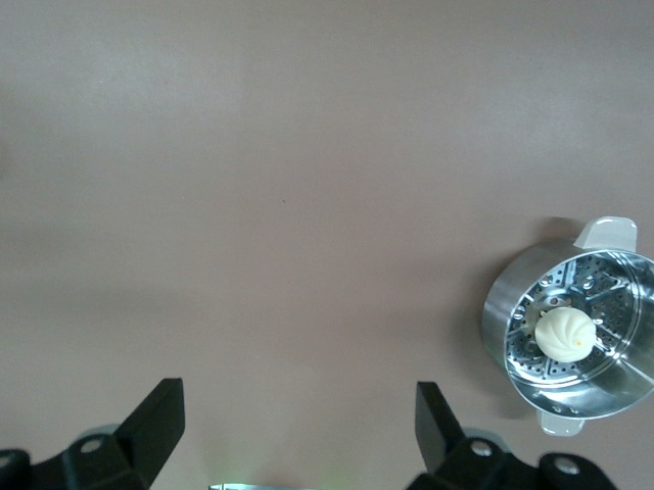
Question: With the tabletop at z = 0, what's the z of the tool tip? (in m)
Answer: 0.396m

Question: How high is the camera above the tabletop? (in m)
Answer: 0.542m

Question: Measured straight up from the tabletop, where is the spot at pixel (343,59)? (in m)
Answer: 0.000m

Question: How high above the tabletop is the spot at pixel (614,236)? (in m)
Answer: 0.064m

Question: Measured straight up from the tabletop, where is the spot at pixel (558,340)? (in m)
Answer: 0.037m

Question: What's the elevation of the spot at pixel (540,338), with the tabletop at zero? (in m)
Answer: 0.016m

